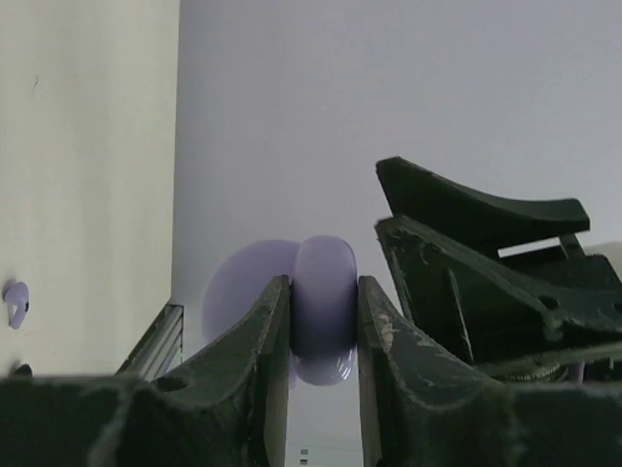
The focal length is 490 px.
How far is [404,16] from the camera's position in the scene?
2.354 ft

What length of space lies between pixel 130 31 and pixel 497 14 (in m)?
0.530

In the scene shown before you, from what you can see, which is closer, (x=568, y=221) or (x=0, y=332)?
(x=568, y=221)

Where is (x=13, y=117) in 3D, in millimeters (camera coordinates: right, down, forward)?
(-191, -74, 315)

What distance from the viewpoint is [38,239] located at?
360 mm

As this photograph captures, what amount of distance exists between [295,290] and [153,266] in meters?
0.560

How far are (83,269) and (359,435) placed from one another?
587 mm

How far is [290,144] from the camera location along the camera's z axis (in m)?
0.770

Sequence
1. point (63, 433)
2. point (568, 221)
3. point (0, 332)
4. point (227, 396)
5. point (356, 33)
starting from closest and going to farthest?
point (63, 433) → point (227, 396) → point (568, 221) → point (0, 332) → point (356, 33)

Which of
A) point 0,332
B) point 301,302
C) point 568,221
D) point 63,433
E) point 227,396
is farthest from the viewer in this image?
point 0,332

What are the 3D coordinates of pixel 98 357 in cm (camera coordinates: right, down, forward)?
(-21.4, 12.5, 50.1)

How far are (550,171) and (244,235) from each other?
20.10 inches

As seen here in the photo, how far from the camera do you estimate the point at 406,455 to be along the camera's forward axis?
6.6 centimetres

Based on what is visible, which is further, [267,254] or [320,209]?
[320,209]

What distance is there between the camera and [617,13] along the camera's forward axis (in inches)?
27.90

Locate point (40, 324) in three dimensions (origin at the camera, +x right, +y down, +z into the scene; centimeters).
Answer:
(-20.5, 6.9, 37.8)

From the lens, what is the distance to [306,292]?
0.457 feet

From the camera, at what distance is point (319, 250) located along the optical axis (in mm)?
146

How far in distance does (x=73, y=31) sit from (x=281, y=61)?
1.312 feet

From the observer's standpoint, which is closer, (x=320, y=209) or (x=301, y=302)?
(x=301, y=302)

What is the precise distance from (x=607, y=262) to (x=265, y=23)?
24.56 inches

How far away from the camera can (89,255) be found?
0.454m

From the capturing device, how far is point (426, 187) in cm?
24.7
